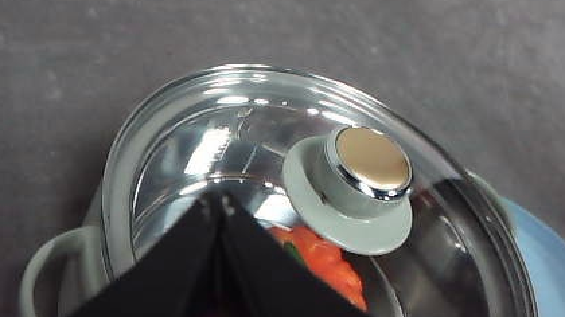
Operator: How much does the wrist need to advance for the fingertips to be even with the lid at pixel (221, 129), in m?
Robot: 0.239 meters or so.
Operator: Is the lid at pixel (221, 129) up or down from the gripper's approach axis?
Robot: It's down in the gripper's frame.
